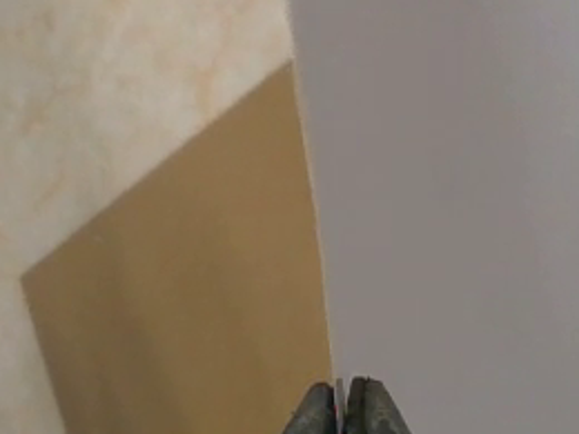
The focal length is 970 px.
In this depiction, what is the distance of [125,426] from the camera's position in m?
0.62

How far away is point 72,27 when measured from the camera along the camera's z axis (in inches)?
24.99

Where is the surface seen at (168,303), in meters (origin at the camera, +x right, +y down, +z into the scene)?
(-0.071, 0.052, 0.580)

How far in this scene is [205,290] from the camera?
0.56 metres

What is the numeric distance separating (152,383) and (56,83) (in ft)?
0.69

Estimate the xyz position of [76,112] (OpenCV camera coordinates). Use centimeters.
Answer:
(-13.5, -6.6, 63.7)

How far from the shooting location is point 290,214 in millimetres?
504

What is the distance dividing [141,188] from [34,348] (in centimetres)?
17.1

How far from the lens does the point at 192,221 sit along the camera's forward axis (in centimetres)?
56.0

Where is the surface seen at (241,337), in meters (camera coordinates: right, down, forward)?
(-0.025, 0.067, 0.534)

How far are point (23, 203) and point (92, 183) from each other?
87 mm

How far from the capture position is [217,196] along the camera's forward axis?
1.785 feet

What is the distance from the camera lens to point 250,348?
53.0cm

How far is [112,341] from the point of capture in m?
0.62

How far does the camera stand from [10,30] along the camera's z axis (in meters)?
0.69

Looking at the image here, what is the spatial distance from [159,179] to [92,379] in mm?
151
